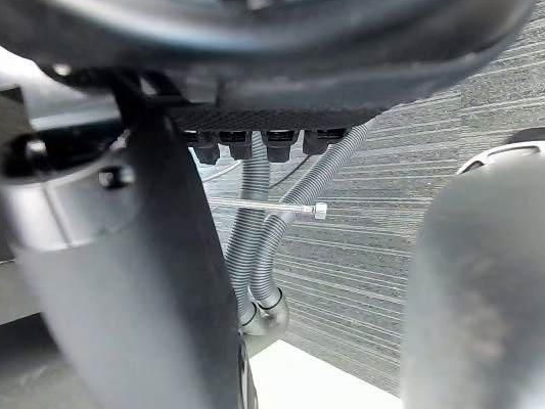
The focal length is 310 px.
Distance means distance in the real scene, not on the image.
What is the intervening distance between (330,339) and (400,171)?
486 millimetres

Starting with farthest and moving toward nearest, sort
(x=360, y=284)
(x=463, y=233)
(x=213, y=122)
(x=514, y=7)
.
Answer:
(x=360, y=284)
(x=463, y=233)
(x=213, y=122)
(x=514, y=7)

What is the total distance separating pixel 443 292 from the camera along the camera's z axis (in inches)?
6.10

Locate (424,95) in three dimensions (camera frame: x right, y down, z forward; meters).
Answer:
(0.033, -0.024, 0.071)

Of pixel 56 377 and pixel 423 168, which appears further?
pixel 423 168

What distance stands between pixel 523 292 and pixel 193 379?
0.463 feet

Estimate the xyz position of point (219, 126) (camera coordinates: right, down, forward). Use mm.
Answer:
(-14, -20, 82)

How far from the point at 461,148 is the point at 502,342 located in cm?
53.0

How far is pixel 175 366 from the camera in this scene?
6.5 cm

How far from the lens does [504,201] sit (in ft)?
0.58

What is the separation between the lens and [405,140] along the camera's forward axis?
24.99 inches

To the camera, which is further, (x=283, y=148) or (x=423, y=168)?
(x=423, y=168)

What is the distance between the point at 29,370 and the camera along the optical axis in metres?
0.13

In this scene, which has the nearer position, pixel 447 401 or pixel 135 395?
pixel 135 395

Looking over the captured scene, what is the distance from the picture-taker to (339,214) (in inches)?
30.07

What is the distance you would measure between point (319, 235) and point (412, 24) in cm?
78.4

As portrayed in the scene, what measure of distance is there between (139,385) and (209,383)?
0.02 metres

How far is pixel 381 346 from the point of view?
74.0 centimetres

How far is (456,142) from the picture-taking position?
22.73 inches

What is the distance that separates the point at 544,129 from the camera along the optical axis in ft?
1.62

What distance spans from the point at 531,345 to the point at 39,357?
0.678ft

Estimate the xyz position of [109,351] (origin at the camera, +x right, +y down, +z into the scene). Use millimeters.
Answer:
(-31, 28, 57)

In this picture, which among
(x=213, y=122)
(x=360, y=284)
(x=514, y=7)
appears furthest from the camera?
(x=360, y=284)
